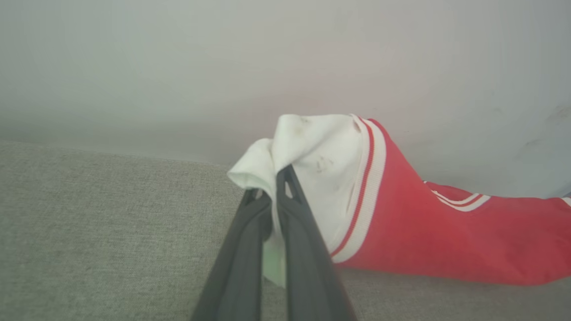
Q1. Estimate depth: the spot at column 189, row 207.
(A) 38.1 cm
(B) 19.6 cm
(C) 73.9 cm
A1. B

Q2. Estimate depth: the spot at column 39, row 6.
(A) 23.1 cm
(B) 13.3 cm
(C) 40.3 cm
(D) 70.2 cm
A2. A

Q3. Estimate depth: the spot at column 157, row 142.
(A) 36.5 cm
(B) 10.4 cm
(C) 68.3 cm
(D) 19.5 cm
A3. A

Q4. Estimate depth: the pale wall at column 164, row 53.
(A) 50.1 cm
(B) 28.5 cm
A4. B

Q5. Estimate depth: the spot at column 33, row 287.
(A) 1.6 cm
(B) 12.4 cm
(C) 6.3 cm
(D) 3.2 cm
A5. B

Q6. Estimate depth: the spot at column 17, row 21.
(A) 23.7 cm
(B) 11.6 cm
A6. A

